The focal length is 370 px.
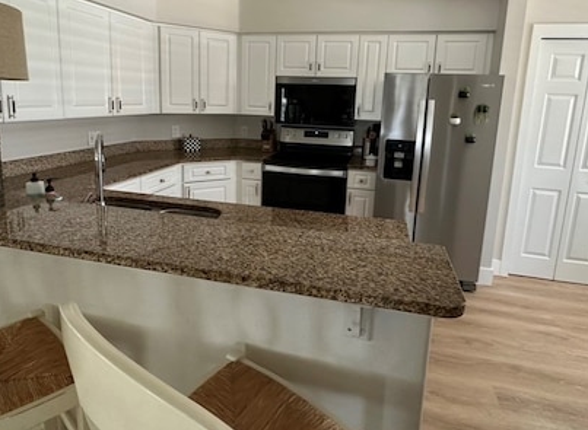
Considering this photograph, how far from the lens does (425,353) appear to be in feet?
3.41

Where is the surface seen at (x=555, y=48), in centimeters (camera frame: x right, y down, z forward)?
(222, -143, 303)

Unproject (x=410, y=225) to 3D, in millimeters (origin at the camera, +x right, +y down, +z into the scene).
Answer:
(1012, 61, 3298)

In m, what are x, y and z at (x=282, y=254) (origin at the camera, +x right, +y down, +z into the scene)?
(-0.03, 0.10, 1.01)

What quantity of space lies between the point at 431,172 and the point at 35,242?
9.34 feet

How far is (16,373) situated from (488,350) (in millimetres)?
2515

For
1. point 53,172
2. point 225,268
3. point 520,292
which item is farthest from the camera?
point 520,292

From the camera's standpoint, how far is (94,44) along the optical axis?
8.51 feet

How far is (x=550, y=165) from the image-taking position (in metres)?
3.31

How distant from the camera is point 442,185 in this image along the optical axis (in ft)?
10.3

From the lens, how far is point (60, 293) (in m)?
1.34

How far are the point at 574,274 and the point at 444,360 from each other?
6.46ft

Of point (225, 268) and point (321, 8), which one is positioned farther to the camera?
point (321, 8)

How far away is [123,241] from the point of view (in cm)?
106

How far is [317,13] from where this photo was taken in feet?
11.3

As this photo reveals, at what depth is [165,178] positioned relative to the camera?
319cm

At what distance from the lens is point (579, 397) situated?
2216 mm

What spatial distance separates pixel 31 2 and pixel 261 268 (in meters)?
2.40

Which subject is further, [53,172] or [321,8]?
[321,8]

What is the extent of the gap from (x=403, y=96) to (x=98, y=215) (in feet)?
8.55

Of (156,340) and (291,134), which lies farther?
(291,134)

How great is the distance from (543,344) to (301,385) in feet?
7.26

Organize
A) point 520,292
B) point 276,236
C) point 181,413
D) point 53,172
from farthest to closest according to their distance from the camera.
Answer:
point 520,292 > point 53,172 > point 276,236 > point 181,413
